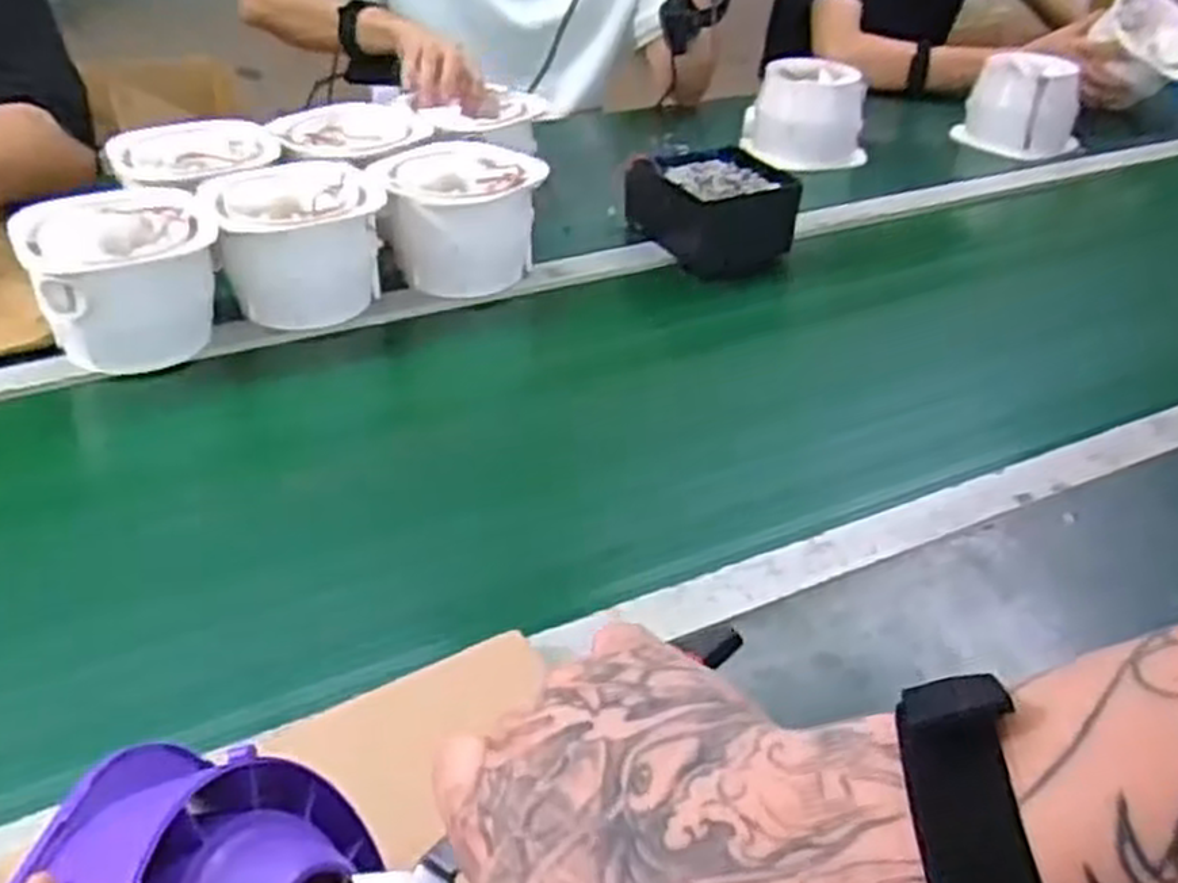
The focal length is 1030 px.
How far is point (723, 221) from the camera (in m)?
0.98
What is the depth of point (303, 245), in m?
0.82
